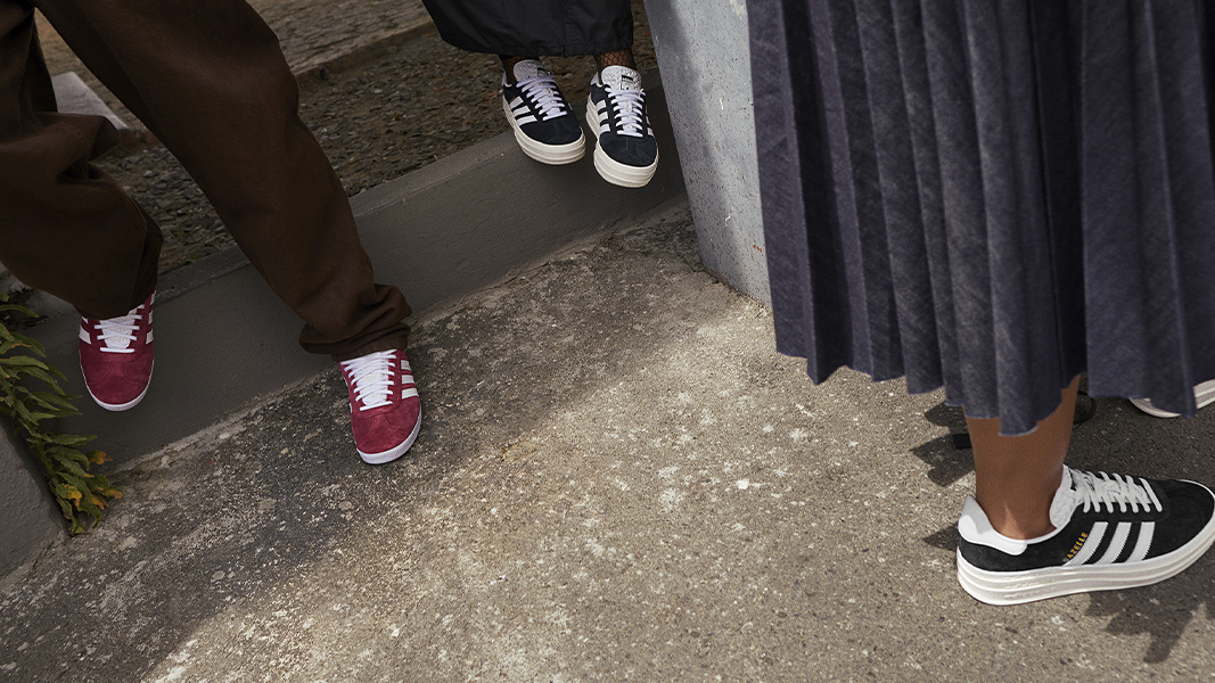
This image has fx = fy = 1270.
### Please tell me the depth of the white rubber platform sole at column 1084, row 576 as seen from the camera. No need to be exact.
About 4 feet

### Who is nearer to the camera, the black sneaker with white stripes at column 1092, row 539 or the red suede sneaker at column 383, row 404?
The black sneaker with white stripes

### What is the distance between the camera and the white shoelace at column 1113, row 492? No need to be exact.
About 4 feet

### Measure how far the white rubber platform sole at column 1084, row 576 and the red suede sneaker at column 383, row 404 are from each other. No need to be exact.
About 3 feet

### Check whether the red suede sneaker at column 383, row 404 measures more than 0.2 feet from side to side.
Yes

